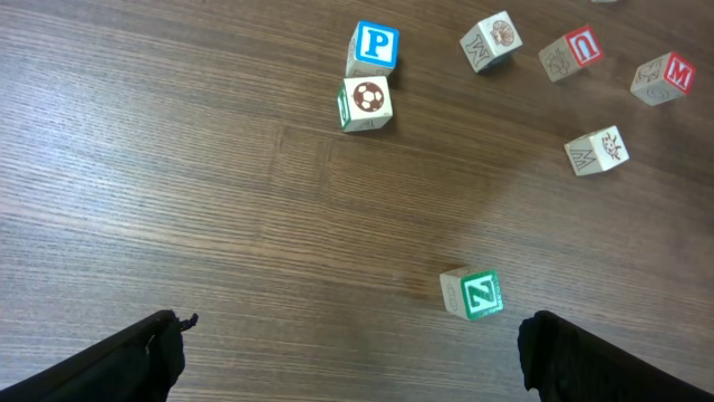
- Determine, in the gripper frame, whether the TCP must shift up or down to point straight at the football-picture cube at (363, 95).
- Move up.
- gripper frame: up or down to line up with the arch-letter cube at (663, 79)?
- It's up in the gripper's frame.
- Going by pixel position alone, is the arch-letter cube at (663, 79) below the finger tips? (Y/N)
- N.
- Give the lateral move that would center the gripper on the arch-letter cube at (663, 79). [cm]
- Probably 27.2 cm to the right.
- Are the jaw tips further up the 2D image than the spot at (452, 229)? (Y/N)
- N.
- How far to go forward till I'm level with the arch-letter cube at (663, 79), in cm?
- About 26.4 cm, forward only.
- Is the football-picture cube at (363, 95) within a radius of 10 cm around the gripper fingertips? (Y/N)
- N
